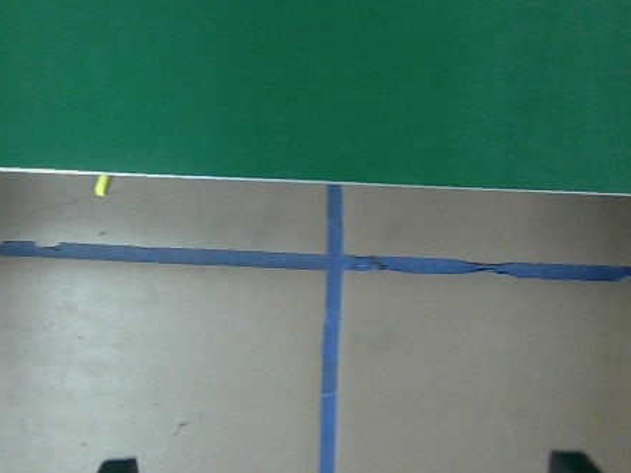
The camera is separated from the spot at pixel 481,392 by forty-three centimetres.
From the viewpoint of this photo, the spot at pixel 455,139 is thirty-four centimetres away.
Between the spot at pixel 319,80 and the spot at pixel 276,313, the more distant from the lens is the spot at pixel 276,313.
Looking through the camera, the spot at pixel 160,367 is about forty-three centimetres away.
